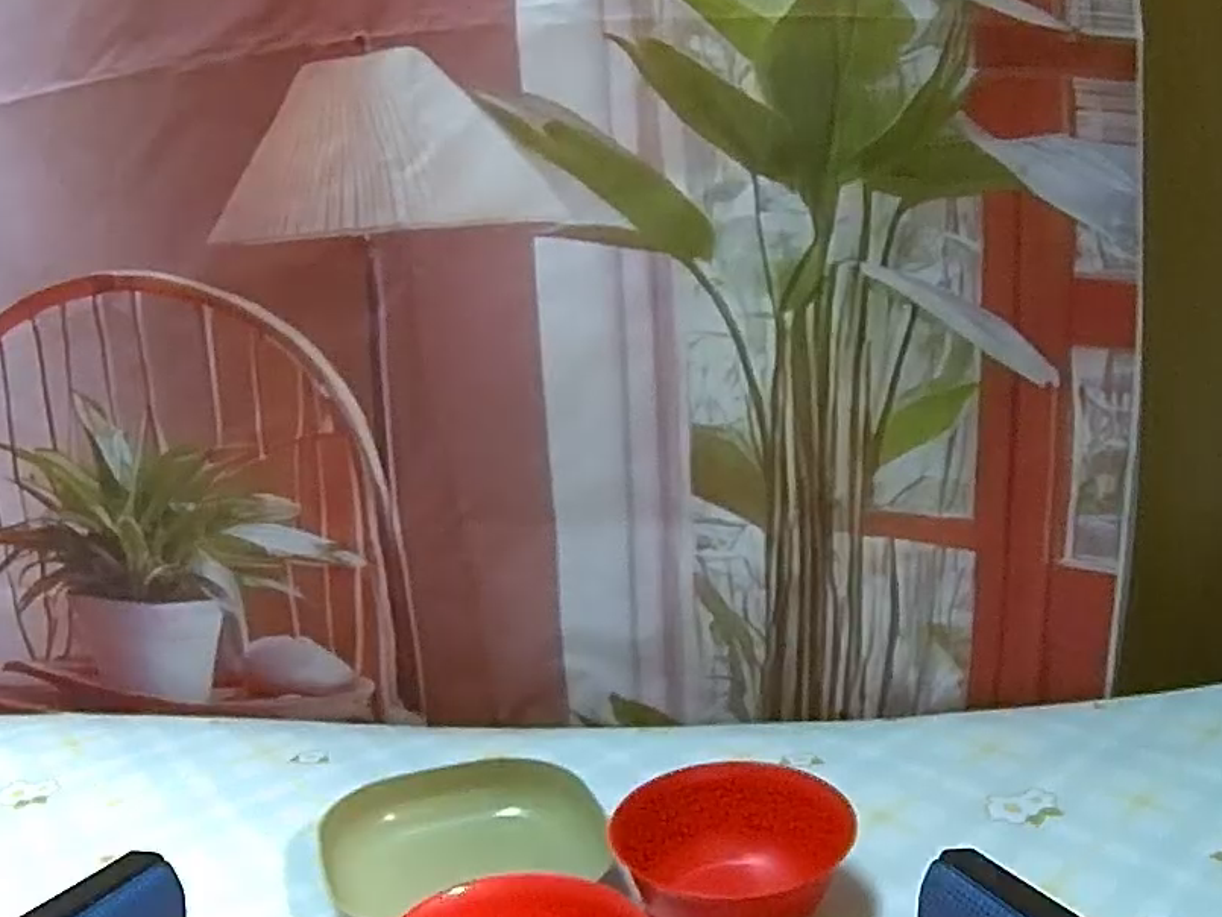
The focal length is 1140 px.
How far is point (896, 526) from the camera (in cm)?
73.3
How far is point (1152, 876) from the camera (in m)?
0.521
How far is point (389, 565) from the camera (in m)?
0.821
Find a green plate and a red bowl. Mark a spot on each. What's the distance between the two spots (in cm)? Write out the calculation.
Green plate: at (462, 838), depth ≈ 62.5 cm
Red bowl: at (735, 849), depth ≈ 56.9 cm
Offset in the image plane ≈ 14.4 cm
Depth offset = 62.5 − 56.9 = 5.6 cm
Total distance = √(offset in the image plane² + depth offset²) = √(14.4² + 5.6²) = 15.5 cm
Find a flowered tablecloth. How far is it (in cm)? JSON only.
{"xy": [1137, 793], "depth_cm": 59.9}
